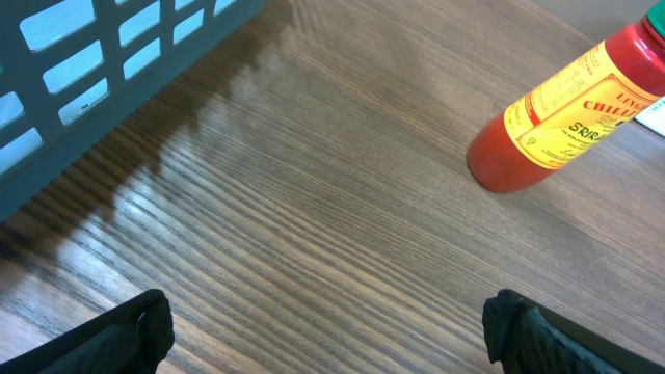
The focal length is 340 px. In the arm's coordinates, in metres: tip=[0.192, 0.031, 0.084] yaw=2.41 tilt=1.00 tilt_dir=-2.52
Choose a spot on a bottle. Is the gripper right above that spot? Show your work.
Bottle: at (608, 86)
Where the gripper would land: (271, 337)
Error right in the image ≈ 0.162 m
Error up in the image ≈ 0.129 m
Image right, in the arm's axes = (cos(yaw), sin(yaw)) = (cos(2.41), sin(2.41)) = (-0.744, 0.668)
Image up, in the arm's axes = (-sin(yaw), cos(yaw)) = (-0.668, -0.744)
Move = error right * image right + error up * image up = 0.162 * (-0.744, 0.668) + 0.129 * (-0.668, -0.744) = (-0.207, 0.012) m
Target = tip + move = (0.192, 0.031) + (-0.207, 0.012) = (-0.015, 0.043) m
Length of the move = sqrt((-0.207)^2 + 0.012^2) = 0.207 m
Lined up (within 0.02 m)? 0.207 >= 0.02, so no
